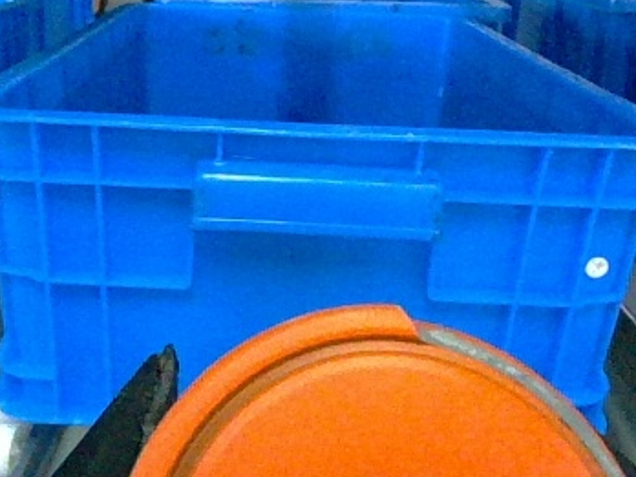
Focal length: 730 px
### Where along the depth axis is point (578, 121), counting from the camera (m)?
About 0.409 m.

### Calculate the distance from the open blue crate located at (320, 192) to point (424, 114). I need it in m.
Looks like 0.449 m.

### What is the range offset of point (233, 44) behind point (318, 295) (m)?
0.350 m more distance.

